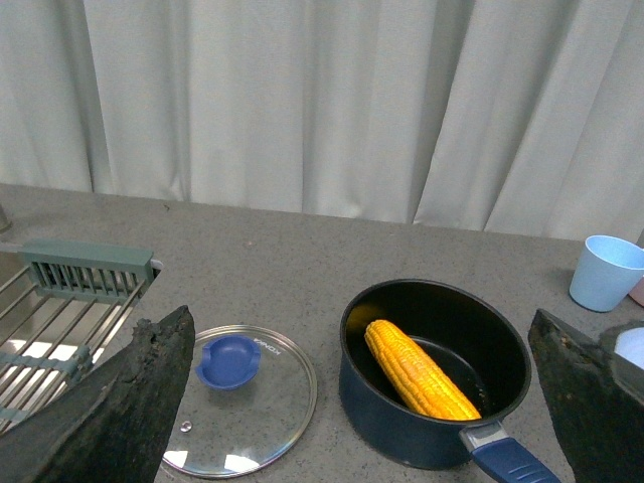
### How much space is there between your fingertips and the corn at pixel [424, 386] in millimetres? No need to be exact.
Estimated at 276 mm.

